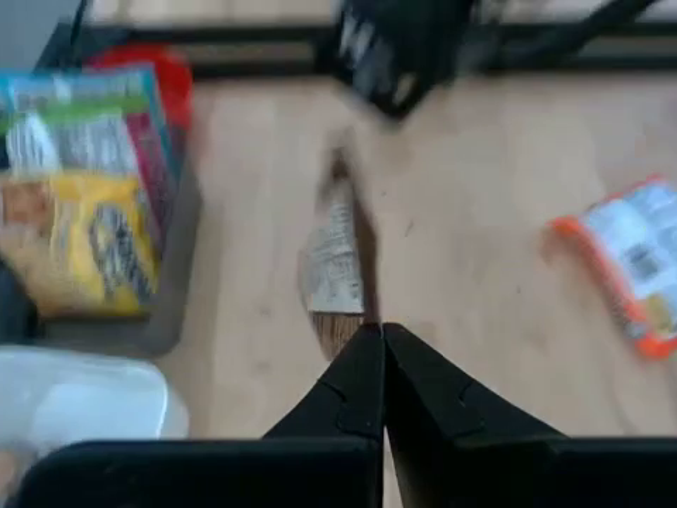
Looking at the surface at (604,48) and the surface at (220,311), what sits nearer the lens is the surface at (220,311).
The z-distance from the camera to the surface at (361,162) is 46 centimetres.
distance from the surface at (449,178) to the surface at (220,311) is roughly 25 centimetres
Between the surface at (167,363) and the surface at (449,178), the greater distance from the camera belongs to the surface at (449,178).
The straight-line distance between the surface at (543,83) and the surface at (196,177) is 39 centimetres.
